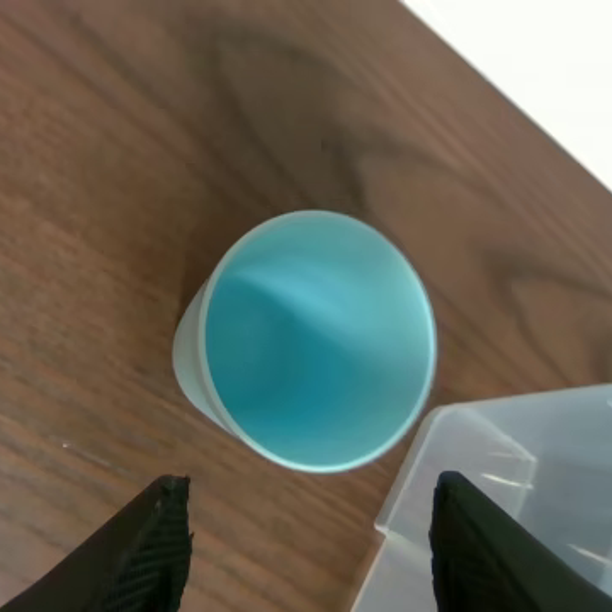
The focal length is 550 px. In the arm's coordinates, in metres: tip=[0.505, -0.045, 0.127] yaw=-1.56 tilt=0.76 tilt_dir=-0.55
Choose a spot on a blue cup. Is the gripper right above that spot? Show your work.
Blue cup: pixel (306, 340)
Spot straight below the gripper: (138, 443)
Error right in the image ≈ 0.066 m
Error up in the image ≈ 0.042 m
Image right, in the arm's axes = (cos(yaw), sin(yaw)) = (cos(-1.56), sin(-1.56)) = (0.011, -1.000)
Image up, in the arm's axes = (-sin(yaw), cos(yaw)) = (1.000, 0.011)
Move = error right · image right + error up · image up = 0.066 · (0.011, -1.000) + 0.042 · (1.000, 0.011) = (0.043, -0.066) m
New position = tip + move = (0.505, -0.045) + (0.043, -0.066) = (0.548, -0.111) m
Length of the move = √(0.043² + (-0.066)²) = 0.079 m
Lined up (within 0.02 m)? 0.079 ≥ 0.02, so no
